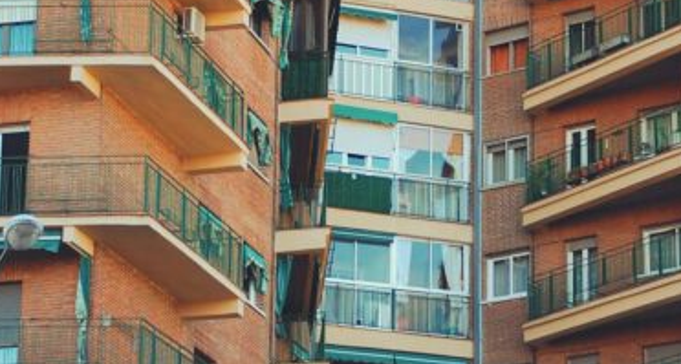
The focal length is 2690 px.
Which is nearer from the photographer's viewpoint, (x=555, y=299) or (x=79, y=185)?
(x=79, y=185)

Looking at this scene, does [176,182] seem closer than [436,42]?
Yes

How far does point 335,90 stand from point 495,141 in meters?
4.16

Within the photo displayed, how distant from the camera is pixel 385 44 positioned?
66994 mm

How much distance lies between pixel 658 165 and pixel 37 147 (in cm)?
1808

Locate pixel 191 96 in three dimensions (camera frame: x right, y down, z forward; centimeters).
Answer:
(-272, -157, 4925)

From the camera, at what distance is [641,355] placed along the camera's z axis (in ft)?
202

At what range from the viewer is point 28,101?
4836 centimetres

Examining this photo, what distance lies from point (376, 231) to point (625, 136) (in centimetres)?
646

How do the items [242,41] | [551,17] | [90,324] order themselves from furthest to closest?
[551,17], [242,41], [90,324]

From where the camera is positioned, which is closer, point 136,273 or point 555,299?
point 136,273

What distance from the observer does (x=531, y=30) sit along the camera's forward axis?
66.7 m

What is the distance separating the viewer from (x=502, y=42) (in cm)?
6744

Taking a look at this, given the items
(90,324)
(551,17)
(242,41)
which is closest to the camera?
(90,324)

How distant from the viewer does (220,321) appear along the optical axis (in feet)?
175

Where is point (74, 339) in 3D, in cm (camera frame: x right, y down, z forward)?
(-460, 272, 4655)

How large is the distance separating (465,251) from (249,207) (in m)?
11.1

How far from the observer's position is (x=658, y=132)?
6184cm

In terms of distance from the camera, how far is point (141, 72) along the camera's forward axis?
4799 centimetres

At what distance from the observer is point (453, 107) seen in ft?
220

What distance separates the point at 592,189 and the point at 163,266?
16.3 meters

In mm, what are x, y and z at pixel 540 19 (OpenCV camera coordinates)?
(4957, -4029, 66559)

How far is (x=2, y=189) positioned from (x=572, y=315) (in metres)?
18.6
